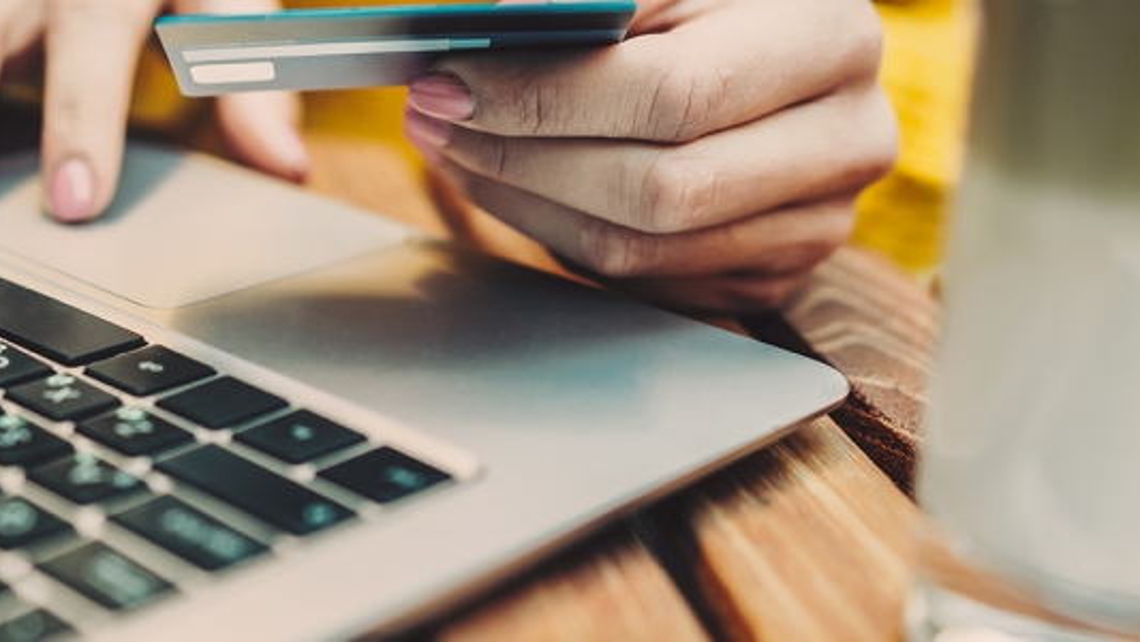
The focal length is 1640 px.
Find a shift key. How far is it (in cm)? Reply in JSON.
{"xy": [255, 491], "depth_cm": 27.0}
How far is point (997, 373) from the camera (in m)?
0.250
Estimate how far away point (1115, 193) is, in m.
0.229
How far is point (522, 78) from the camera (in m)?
0.363
